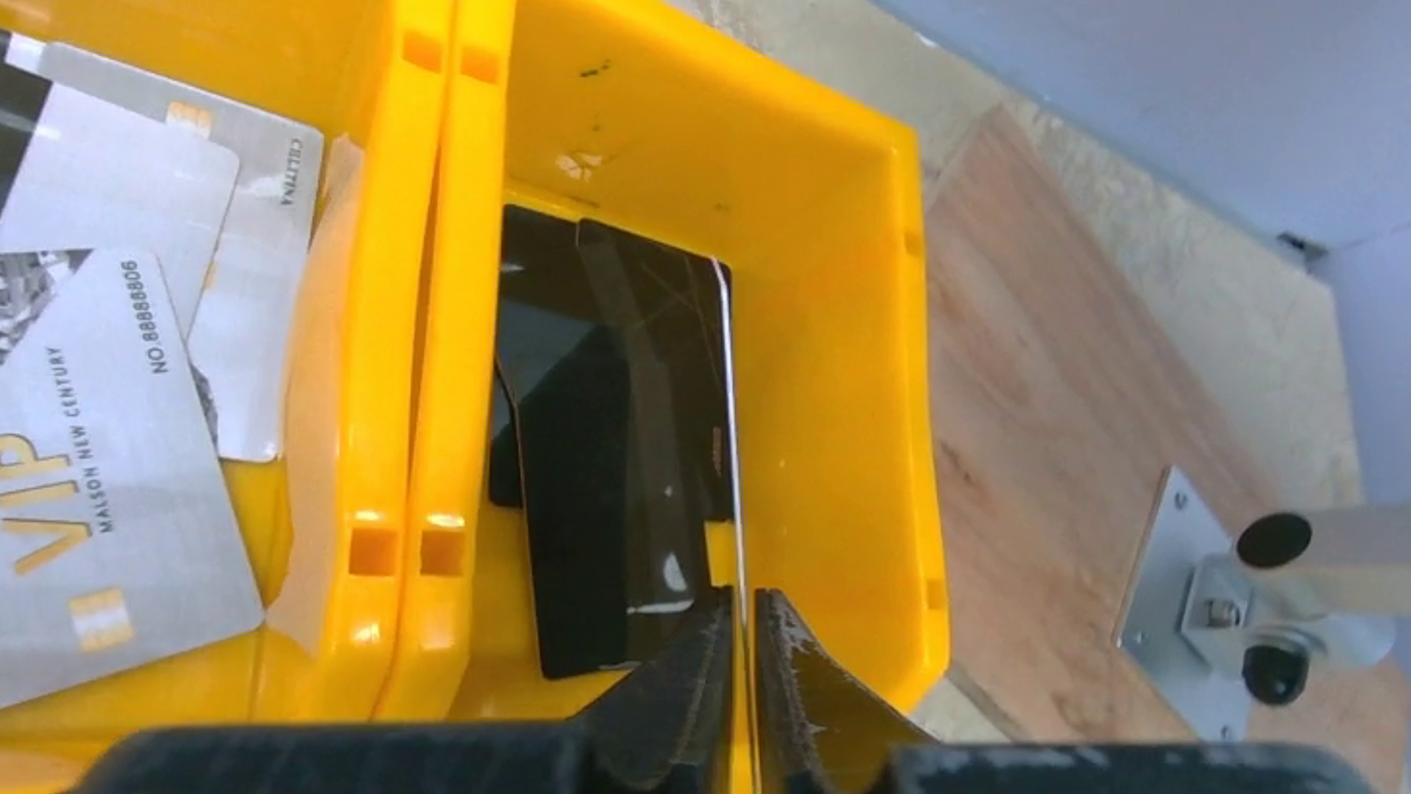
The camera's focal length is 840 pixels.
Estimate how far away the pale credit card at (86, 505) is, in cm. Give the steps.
True span ≈ 8.6 cm
Edges: (78, 252), (93, 679)
Span in pixels = √((93 − 78)² + (679 − 252)²) = 427 px
Depth = focal length × true span / span in pixels = 840 × 8.6 / 427 = 16.9 cm
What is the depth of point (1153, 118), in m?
0.467
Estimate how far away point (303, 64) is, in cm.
18.5
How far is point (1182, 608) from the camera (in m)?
0.371
